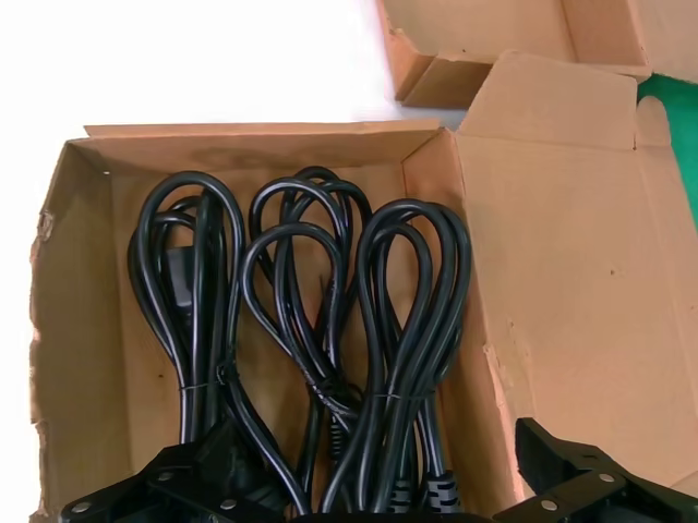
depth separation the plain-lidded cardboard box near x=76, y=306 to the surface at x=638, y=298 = 0.102m
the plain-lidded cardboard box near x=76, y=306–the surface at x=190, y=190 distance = 0.085m
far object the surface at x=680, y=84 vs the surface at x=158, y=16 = the surface at x=680, y=84
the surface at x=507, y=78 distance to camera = 0.243m
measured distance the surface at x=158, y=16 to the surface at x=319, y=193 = 0.157m
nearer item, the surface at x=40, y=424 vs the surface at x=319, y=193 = the surface at x=40, y=424
